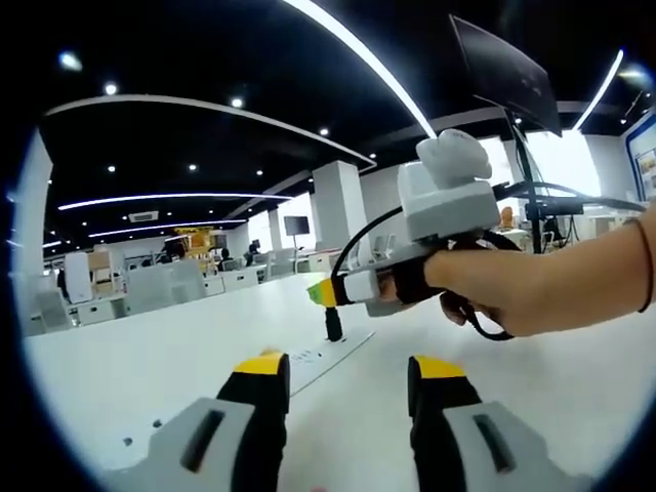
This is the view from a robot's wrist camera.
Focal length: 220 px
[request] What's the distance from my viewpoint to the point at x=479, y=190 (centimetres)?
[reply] 11.8 cm
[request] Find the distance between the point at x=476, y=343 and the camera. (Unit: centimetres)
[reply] 15.7 cm
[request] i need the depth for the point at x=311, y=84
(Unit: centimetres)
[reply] 209.0 cm
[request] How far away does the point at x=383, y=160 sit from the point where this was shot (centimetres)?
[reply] 481.0 cm
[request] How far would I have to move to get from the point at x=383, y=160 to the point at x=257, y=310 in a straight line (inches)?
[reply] 200.8 in
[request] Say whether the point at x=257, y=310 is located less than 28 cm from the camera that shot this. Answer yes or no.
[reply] no
